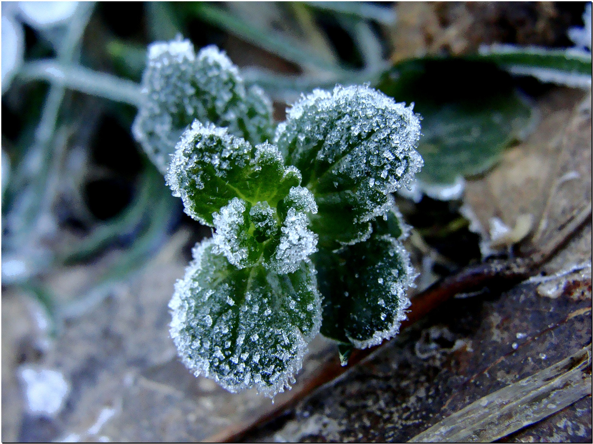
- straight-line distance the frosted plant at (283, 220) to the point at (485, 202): 0.022 m
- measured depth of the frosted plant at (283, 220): 0.037 m
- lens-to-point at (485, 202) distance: 0.051 m
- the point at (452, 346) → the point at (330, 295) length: 0.009 m
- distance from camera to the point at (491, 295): 0.043 m
